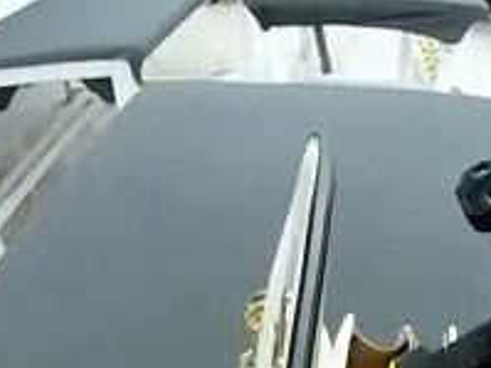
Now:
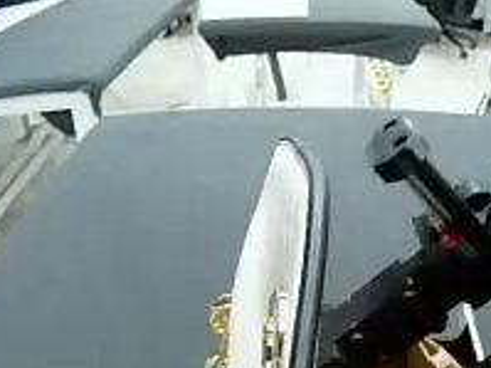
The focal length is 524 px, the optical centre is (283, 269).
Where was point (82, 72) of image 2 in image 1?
[123, 40]
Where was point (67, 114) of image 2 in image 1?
[107, 82]
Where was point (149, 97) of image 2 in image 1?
[192, 64]
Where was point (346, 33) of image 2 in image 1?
[394, 8]
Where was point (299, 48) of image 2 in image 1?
[346, 22]
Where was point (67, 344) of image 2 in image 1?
[95, 324]
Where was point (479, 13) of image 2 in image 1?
out of view
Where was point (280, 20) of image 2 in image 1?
out of view
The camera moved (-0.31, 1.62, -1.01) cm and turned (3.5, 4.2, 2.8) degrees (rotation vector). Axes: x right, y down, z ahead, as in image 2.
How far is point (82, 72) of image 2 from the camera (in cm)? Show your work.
Match in image 1: (123, 40)
Lens distortion: too large to triangulate
Depth by eye ≈ 107.2 cm
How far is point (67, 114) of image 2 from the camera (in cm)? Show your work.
Match in image 1: (107, 82)
Lens distortion: too large to triangulate
Depth by eye ≈ 111.8 cm
